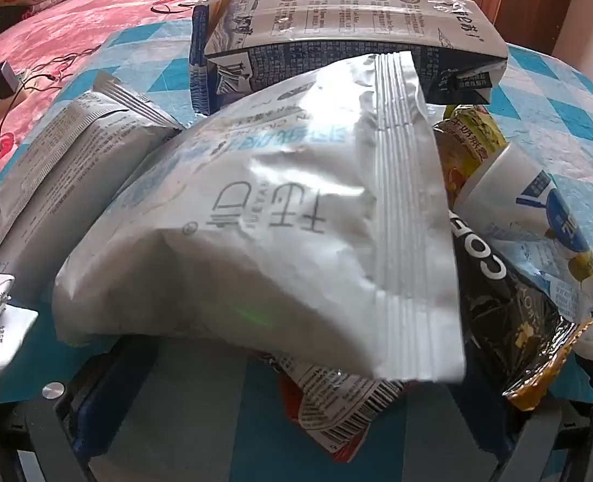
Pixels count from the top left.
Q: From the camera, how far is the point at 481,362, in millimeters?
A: 72
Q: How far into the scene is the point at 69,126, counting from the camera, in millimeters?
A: 132
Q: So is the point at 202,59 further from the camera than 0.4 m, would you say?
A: nope
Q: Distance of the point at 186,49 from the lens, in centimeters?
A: 25.3
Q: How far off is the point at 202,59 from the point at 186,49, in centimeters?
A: 14.2
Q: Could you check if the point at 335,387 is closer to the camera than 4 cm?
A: nope
